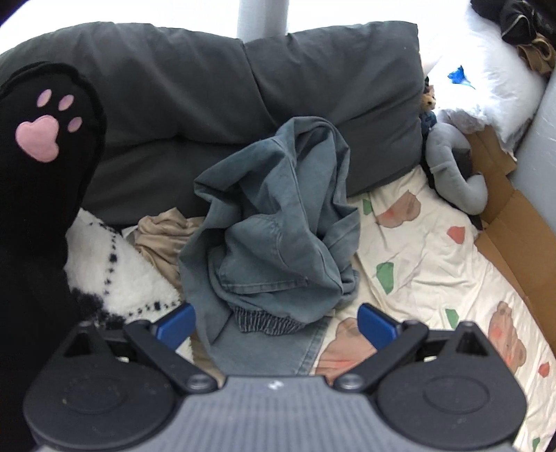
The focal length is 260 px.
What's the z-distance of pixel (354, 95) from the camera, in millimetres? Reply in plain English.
The camera sees pixel (354, 95) at a depth of 453 mm.

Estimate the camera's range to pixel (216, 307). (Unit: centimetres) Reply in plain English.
Pixel (216, 307) lies at roughly 39.2 cm from the camera.

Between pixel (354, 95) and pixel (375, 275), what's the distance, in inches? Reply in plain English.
In the real scene, pixel (354, 95) and pixel (375, 275) are separated by 15.1 in, point to point.

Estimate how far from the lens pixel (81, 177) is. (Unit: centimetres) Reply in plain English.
Pixel (81, 177) sits 20.9 cm from the camera.

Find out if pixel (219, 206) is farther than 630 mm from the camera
no

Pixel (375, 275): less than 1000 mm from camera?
yes

